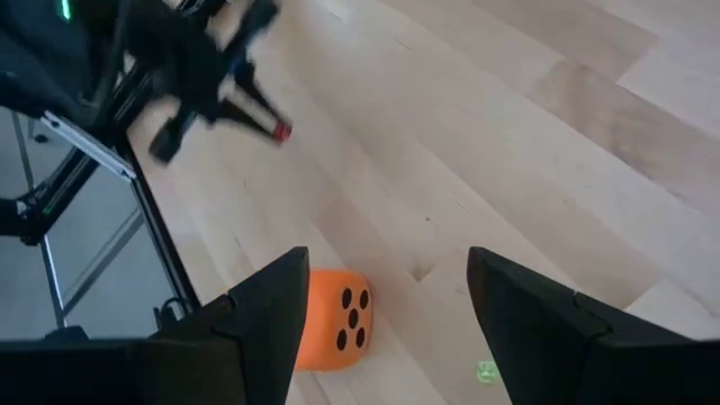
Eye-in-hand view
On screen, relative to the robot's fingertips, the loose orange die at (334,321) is lower.
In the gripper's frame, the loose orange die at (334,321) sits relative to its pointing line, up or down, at 130 mm down.
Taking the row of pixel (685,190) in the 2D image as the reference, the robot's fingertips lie below it.
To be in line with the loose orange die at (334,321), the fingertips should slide 29 mm left.
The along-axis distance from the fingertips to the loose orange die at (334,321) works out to 135 mm.
